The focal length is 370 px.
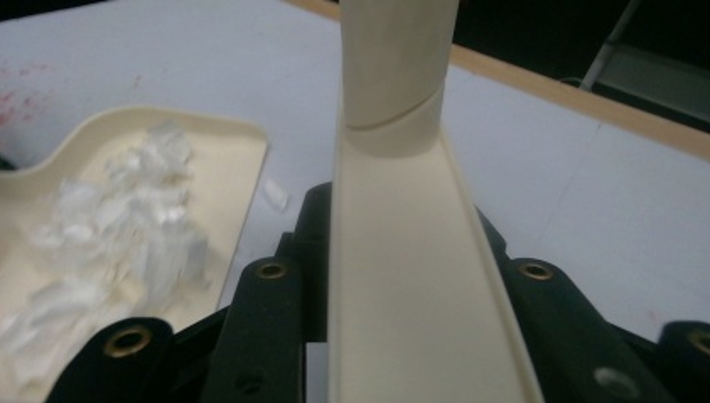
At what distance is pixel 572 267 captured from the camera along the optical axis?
0.199 metres

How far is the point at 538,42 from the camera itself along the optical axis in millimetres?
1472

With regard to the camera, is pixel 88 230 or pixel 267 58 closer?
pixel 88 230

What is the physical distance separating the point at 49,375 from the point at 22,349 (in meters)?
0.018

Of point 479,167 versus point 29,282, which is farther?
point 479,167

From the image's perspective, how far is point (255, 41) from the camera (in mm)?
370

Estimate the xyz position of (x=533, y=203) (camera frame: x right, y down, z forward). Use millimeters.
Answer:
(114, 1, 233)

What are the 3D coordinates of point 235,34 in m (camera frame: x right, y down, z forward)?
(-0.125, -0.174, 0.379)

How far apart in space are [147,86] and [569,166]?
33.0 centimetres

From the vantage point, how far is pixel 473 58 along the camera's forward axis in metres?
0.420

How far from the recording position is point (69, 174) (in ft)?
0.713

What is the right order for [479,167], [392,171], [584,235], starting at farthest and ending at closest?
[479,167] > [584,235] > [392,171]

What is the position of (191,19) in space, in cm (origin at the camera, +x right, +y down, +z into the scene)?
(-17.9, -19.9, 39.7)

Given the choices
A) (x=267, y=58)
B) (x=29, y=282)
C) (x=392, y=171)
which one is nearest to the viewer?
(x=392, y=171)

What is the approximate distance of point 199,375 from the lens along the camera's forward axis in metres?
0.065

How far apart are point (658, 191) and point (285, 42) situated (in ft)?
1.121

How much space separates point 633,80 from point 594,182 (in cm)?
138.0

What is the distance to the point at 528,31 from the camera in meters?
1.486

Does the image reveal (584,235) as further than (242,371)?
Yes

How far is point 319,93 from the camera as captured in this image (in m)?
0.307

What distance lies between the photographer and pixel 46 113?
25.8cm

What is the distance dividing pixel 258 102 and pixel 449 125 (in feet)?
0.498

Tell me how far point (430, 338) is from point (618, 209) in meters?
0.230
